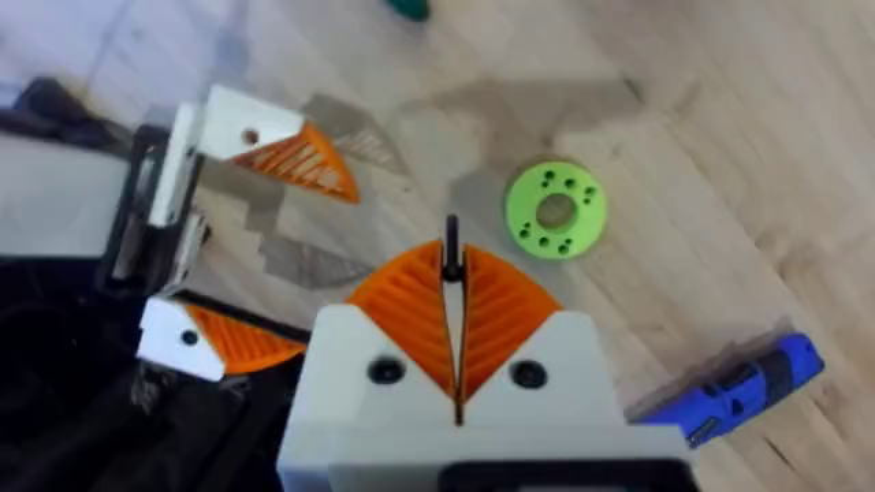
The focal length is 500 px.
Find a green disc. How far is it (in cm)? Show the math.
Location: (554, 241)
Opposite edges: (506, 210), (606, 210)
Span in the image = 606 - 506 = 100 px
Actual span: about 8.7 cm
Depth = focal length * actual span / span in the image = 500 * 8.7 / 100 = 43.5 cm
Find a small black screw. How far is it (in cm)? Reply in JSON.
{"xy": [387, 368], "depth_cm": 14.0}
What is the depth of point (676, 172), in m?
0.446
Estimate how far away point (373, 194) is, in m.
0.465
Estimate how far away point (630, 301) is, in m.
0.484
